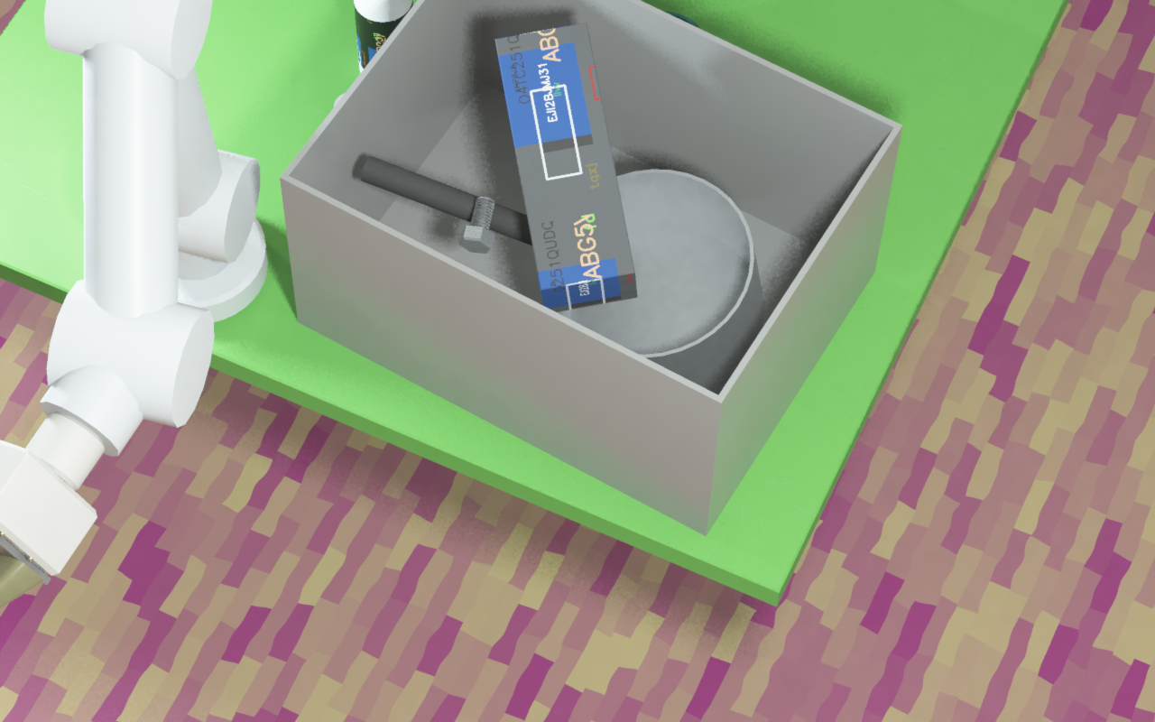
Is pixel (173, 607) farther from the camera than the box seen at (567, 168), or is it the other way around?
Pixel (173, 607).
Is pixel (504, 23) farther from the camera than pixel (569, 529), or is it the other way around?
Pixel (569, 529).
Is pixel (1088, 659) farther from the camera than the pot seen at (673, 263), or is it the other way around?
Pixel (1088, 659).
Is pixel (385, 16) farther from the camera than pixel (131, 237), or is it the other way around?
Pixel (385, 16).
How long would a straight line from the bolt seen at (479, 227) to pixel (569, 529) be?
0.89 meters.
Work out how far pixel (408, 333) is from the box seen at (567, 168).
0.21 meters.
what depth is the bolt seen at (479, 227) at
2.37 meters.
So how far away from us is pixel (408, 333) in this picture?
2.43 meters.
